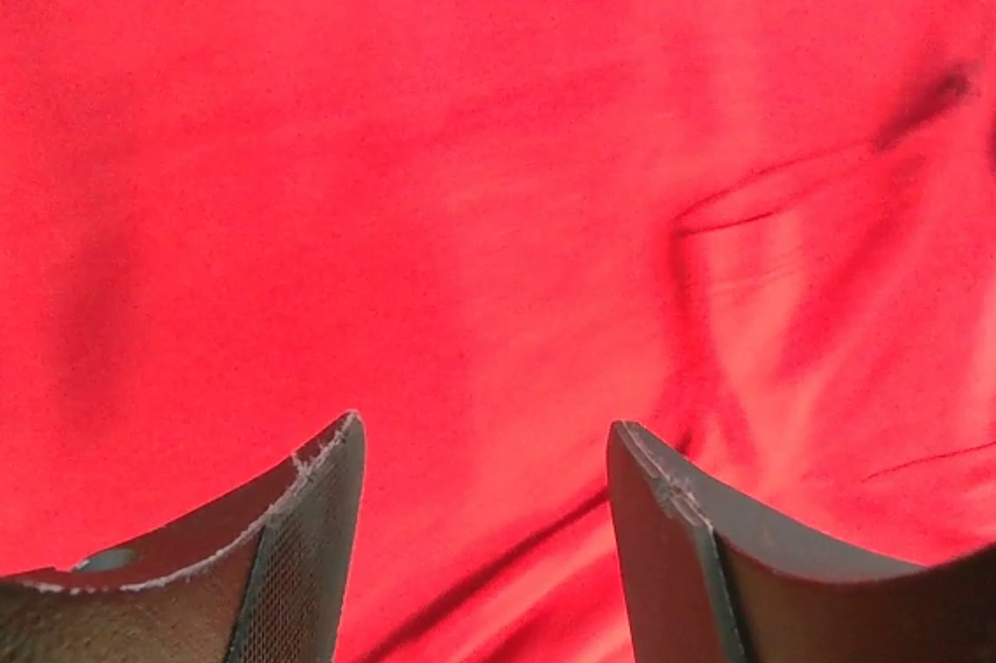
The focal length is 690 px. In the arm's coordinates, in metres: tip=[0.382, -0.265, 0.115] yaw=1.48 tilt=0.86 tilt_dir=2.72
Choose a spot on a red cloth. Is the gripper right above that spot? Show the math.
Red cloth: pixel (498, 187)
Where the gripper would land: (396, 382)
Gap right in the image ≈ 0.036 m
Gap up in the image ≈ 0.068 m
Image right, in the arm's axes = (cos(yaw), sin(yaw)) = (cos(1.48), sin(1.48)) = (0.091, 0.996)
Image up, in the arm's axes = (-sin(yaw), cos(yaw)) = (-0.996, 0.091)
Move = gap right * image right + gap up * image up = 0.036 * (0.091, 0.996) + 0.068 * (-0.996, 0.091) = (-0.064, 0.042) m
Target = tip + move = (0.382, -0.265) + (-0.064, 0.042) = (0.318, -0.223) m
Distance to move = sqrt((-0.064)^2 + 0.042^2) = 0.077 m
Lined up (within 0.02 m)? 0.077 >= 0.02, so no
